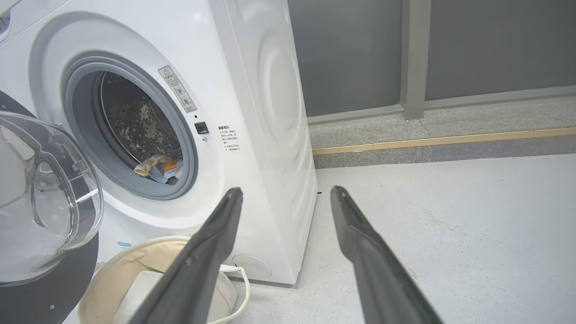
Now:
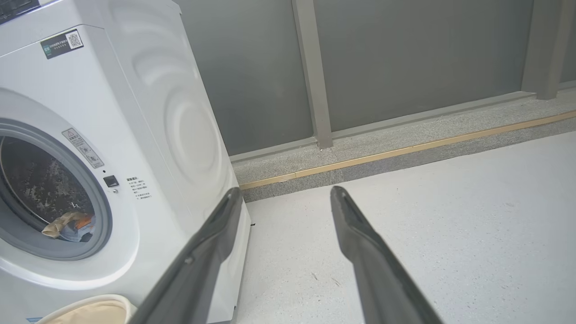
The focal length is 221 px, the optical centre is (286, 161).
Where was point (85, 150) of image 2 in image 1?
[179, 91]
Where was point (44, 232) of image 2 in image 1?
[136, 170]
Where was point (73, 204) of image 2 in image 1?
[158, 148]
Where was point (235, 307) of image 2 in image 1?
[299, 272]
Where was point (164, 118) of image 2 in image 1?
[256, 62]
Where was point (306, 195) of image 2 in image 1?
[382, 170]
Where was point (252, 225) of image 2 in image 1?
[318, 193]
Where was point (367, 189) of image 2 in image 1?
[458, 175]
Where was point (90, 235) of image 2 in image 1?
[175, 178]
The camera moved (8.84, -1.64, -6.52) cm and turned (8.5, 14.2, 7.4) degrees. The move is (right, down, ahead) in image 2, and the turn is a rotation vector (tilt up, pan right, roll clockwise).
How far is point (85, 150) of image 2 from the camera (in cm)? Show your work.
Match in image 1: (179, 91)
Lens distortion: too large to triangulate
Depth by eye ≈ 41.0 cm
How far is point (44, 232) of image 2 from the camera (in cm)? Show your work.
Match in image 1: (136, 170)
Lens distortion: too large to triangulate
Depth by eye ≈ 53.9 cm
